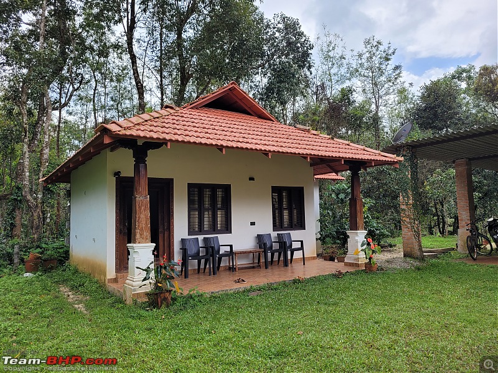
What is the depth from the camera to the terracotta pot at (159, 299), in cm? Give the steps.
Edges: (147, 299), (172, 299)
Physical size across the view ≈ 37.0 cm
Apparent size = 172 - 147 = 25 px
Focal length ≈ 330 px
Distance = focal length * physical size / apparent size = 330 * 37.0 / 25 = 488.4 cm
